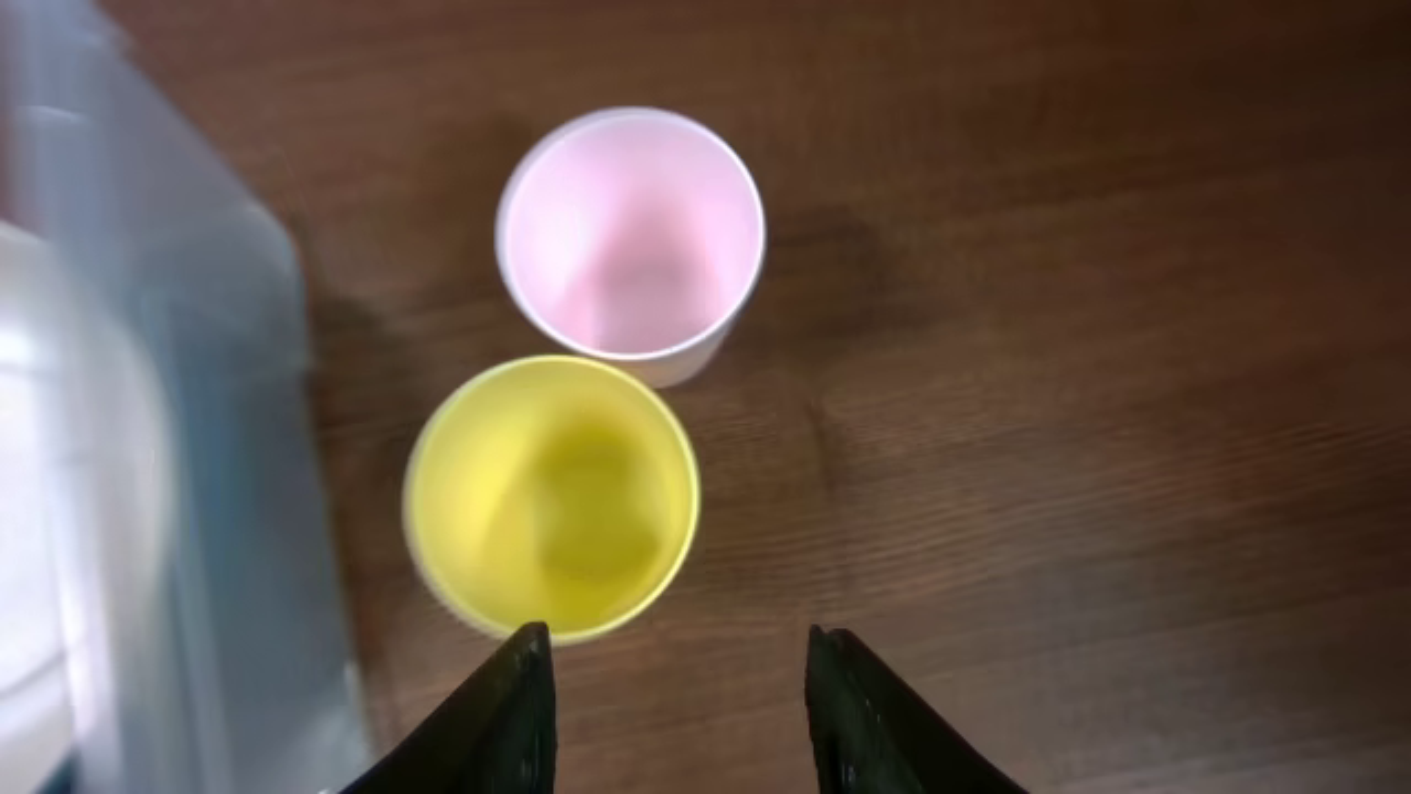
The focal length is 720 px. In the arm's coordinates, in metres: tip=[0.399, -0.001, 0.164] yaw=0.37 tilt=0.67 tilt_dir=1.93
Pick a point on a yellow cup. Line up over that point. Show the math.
Yellow cup: at (552, 497)
Going straight down, the gripper lands at: (692, 603)
Offset right in the image ≈ -0.054 m
Offset up in the image ≈ 0.038 m
Image right, in the arm's axes = (cos(yaw), sin(yaw)) = (cos(0.37), sin(0.37)) = (0.932, 0.362)
Image up, in the arm's axes = (-sin(yaw), cos(yaw)) = (-0.362, 0.932)
Move = offset right × image right + offset up × image up = -0.054 × (0.932, 0.362) + 0.038 × (-0.362, 0.932) = (-0.064, 0.016) m
Goal = tip + move = (0.399, -0.001) + (-0.064, 0.016) = (0.335, 0.015) m
Length of the move = √((-0.064)² + 0.016²) = 0.066 m
Lined up already (within 0.02 m)? 0.066 ≥ 0.02, so no
